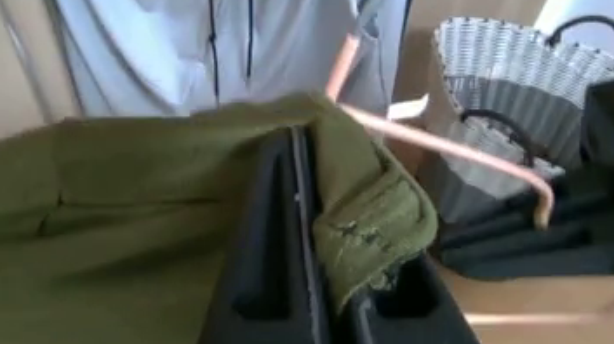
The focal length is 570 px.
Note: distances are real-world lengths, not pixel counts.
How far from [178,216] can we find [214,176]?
1.4cm

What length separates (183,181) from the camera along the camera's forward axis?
0.14 meters

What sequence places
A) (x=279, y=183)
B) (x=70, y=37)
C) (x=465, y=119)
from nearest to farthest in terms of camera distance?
(x=279, y=183)
(x=70, y=37)
(x=465, y=119)

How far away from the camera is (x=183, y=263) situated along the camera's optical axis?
0.14m

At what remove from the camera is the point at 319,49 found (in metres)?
0.69

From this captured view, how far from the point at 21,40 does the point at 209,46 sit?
0.26m

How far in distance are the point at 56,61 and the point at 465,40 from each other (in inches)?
34.85

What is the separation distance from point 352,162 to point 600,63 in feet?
4.16

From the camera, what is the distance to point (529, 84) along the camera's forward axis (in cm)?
131.5

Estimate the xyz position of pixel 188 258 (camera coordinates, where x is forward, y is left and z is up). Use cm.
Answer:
(14.5, 3.1, -2.2)

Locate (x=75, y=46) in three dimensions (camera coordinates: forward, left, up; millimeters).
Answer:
(789, 331, 180)

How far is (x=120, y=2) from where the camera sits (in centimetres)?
72.6

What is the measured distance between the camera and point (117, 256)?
0.14 meters

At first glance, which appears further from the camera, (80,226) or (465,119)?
(465,119)

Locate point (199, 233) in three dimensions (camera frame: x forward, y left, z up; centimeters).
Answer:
(14.3, 2.8, -1.5)

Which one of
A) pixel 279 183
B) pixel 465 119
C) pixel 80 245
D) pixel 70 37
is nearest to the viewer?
pixel 279 183

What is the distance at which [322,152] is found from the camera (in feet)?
0.38

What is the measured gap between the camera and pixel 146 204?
0.14 m

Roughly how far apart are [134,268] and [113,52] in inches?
28.08

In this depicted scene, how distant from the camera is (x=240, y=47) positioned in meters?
0.71

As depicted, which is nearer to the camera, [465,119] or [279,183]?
[279,183]
